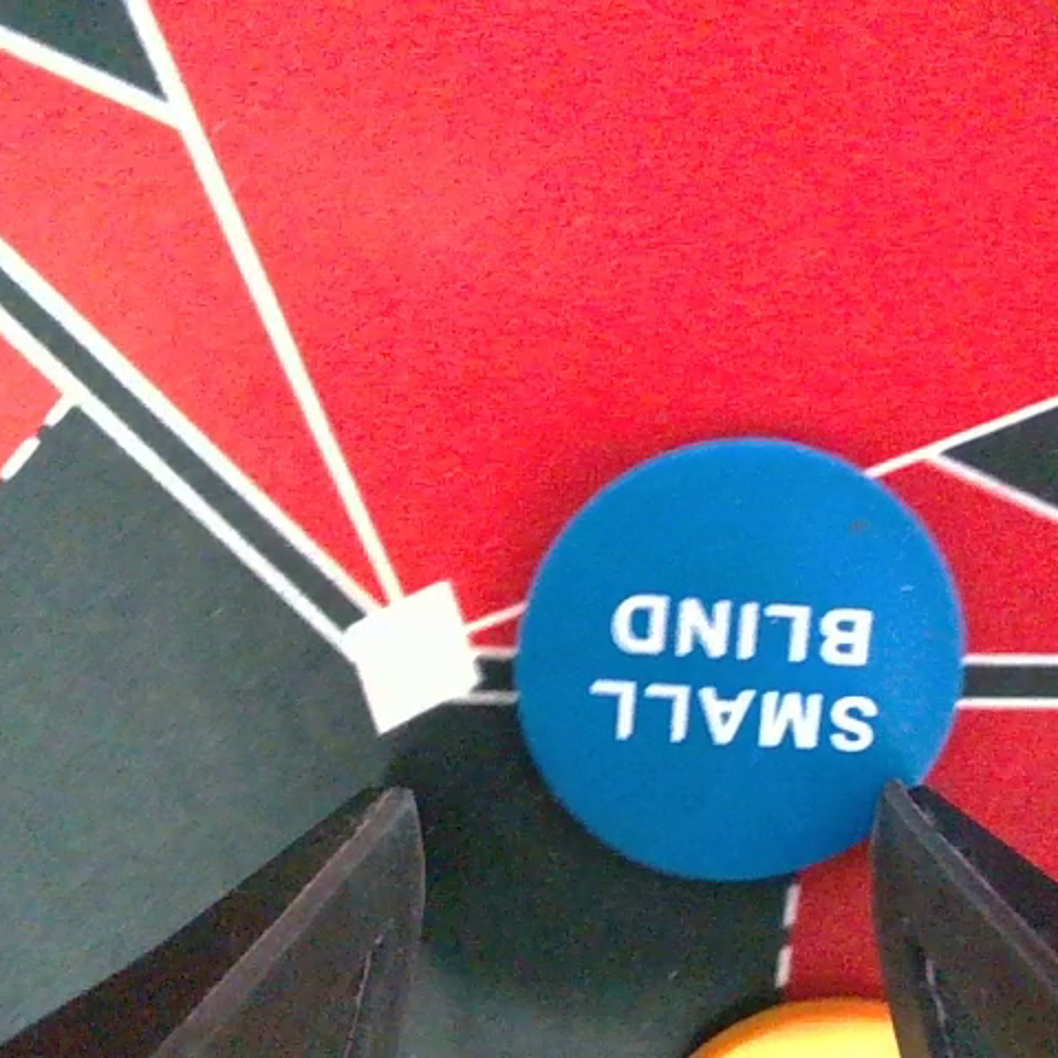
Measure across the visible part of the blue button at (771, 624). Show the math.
Physical span ≈ 4.9 cm
Edges: (578, 818), (896, 500)
Span in pixels = √((896 - 578)² + (818 - 500)²) = 450 px
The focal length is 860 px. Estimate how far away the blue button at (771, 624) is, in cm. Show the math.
Distance from the camera = focal length × physical span / span in pixels = 860 × 4.9 / 450 = 9.4 cm
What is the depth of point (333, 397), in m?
0.091
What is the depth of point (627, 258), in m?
0.091
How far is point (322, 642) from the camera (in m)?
0.094
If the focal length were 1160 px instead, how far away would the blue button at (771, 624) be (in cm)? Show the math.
Distance from the camera = focal length × physical span / span in pixels = 1160 × 4.9 / 450 = 12.6 cm
